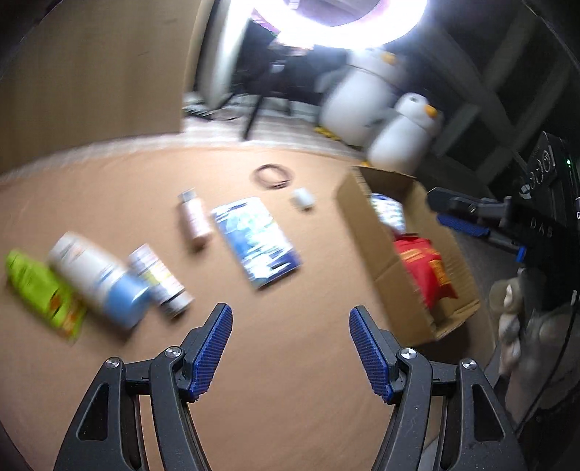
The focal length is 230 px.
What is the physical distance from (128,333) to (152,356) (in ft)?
0.103

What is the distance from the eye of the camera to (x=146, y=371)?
62mm

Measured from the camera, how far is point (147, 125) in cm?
29.9

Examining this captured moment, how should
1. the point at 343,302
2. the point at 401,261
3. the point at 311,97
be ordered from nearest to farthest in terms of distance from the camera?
the point at 401,261 < the point at 343,302 < the point at 311,97

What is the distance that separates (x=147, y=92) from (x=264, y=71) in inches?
8.28

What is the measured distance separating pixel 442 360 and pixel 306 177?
362 mm

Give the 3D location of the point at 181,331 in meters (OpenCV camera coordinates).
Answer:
(-0.100, 0.087, 0.176)

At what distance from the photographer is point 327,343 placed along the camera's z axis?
21.4 cm

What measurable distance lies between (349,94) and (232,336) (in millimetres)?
488

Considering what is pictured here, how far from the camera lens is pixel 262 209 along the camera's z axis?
29.0cm

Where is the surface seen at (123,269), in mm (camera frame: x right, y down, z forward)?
(-155, 29, 166)

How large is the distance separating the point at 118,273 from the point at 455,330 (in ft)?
1.534

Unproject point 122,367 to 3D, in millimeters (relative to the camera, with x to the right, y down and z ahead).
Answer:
(-65, 49, 58)

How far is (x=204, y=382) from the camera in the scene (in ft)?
0.225

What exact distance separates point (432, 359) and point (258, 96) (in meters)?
0.508

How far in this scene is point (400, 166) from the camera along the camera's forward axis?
398mm

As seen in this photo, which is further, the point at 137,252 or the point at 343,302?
the point at 343,302

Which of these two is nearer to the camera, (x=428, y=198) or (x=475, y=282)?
(x=428, y=198)

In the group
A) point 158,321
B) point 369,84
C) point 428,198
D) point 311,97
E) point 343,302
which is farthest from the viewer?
point 311,97

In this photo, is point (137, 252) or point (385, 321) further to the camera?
point (385, 321)

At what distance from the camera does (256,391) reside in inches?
6.54

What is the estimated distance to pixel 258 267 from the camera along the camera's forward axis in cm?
23.6

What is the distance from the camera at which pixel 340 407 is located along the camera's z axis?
175 millimetres
